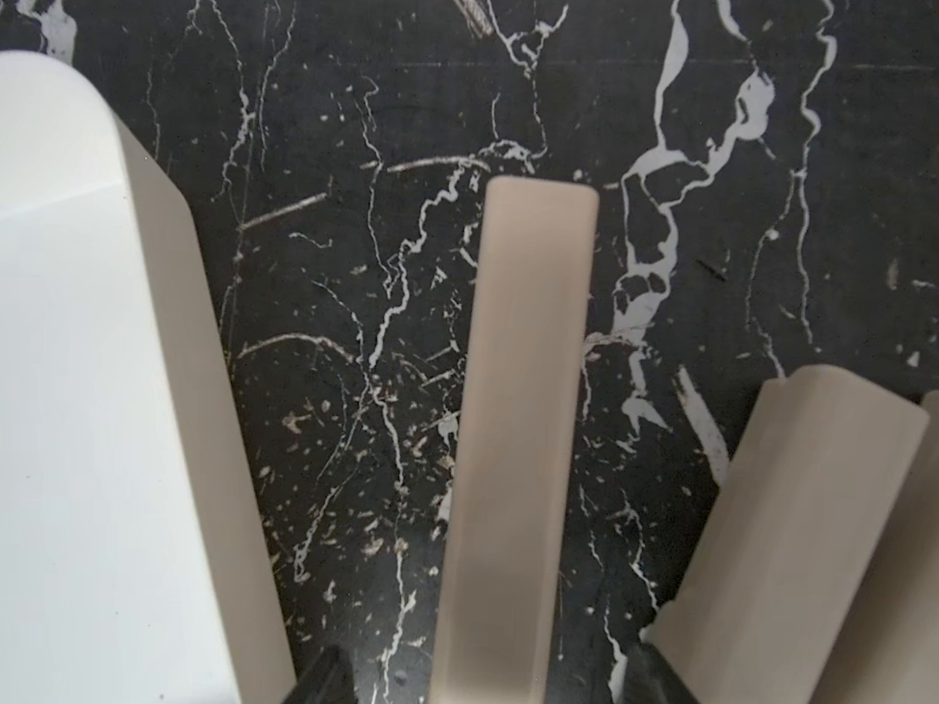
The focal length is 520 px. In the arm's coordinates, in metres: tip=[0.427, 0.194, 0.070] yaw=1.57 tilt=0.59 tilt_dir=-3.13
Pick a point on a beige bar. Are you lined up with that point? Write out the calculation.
Beige bar: at (525, 348)
Spot straight below the gripper: (499, 627)
Gap right in the image ≈ 0.006 m
Gap up in the image ≈ 0.059 m
Image right, in the arm's axes = (cos(yaw), sin(yaw)) = (cos(1.57), sin(1.57)) = (0.001, 1.000)
Image up, in the arm's axes = (-sin(yaw), cos(yaw)) = (-1.000, 0.001)
Move = gap right × image right + gap up × image up = 0.006 × (0.001, 1.000) + 0.059 × (-1.000, 0.001) = (-0.059, 0.006) m
Target = tip + move = (0.427, 0.194) + (-0.059, 0.006) = (0.368, 0.200) m
Length of the move = √((-0.059)² + 0.006²) = 0.059 m
Lined up (within 0.02 m)? 0.059 ≥ 0.02, so no
